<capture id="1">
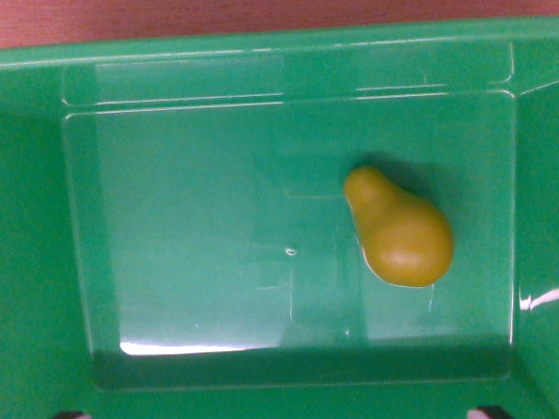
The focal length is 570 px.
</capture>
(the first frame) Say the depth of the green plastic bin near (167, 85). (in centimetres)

43.6

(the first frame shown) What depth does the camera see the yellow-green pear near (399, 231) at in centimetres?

38.9

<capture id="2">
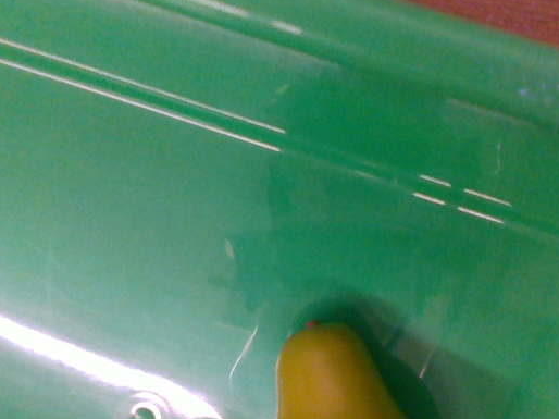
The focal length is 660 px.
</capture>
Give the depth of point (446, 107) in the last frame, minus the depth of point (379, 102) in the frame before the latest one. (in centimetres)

-20.3

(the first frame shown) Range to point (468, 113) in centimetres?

43.4

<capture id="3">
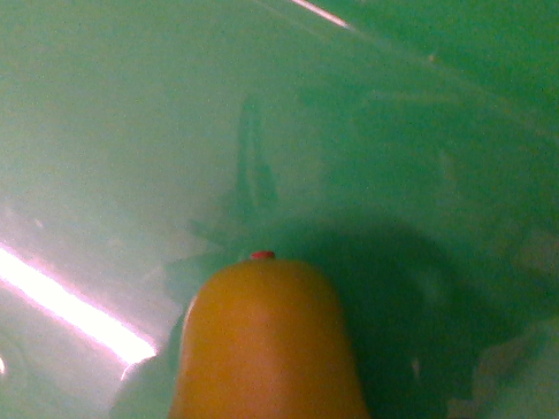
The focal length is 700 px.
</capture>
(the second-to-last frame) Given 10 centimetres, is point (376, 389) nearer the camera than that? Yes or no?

No

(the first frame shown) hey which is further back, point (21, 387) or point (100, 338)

point (100, 338)

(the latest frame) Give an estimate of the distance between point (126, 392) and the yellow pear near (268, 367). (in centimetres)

5.8

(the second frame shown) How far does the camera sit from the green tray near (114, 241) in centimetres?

25.0

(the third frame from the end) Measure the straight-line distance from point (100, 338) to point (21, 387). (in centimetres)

9.3

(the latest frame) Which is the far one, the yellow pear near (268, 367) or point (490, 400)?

point (490, 400)

